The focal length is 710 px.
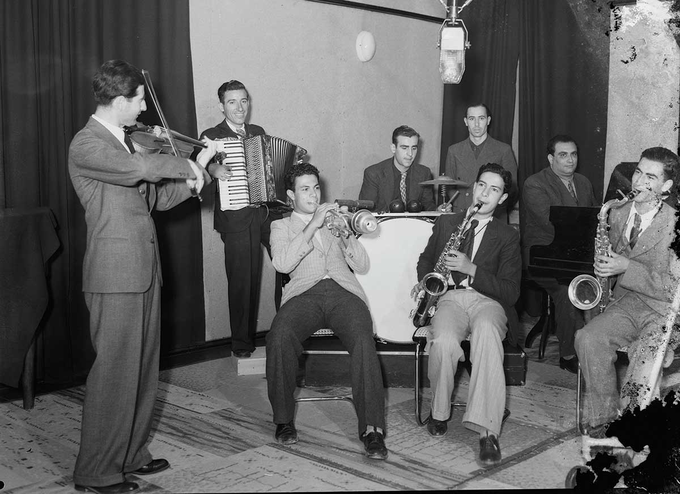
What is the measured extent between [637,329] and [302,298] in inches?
61.7

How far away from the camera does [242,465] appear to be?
10.1ft

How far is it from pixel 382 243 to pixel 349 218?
532 millimetres

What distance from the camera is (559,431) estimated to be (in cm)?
348

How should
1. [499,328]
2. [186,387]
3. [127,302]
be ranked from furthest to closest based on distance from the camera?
[186,387] → [499,328] → [127,302]

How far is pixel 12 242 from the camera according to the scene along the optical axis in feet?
12.2

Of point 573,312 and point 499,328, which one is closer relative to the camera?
point 499,328

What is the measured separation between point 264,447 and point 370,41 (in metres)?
3.71

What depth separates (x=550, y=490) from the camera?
9.29 feet

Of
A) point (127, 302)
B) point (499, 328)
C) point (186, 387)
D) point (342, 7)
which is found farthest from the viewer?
point (342, 7)

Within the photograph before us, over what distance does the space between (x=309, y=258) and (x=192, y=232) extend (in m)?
1.42

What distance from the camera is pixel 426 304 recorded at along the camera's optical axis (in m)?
3.57

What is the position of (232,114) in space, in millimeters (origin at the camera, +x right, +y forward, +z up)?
(-688, 4574, 852)

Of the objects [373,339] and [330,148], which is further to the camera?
[330,148]

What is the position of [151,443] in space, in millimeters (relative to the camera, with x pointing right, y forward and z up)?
(-879, 3328, -916)

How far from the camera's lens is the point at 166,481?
9.58 ft

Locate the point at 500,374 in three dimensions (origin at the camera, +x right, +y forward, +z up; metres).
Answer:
(0.72, 3.20, -0.57)

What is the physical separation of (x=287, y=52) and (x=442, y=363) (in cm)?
300

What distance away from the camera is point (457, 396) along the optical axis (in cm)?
400

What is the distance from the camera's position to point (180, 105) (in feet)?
15.3

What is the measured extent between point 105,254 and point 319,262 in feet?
4.06

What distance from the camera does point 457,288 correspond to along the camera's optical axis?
3.66 m
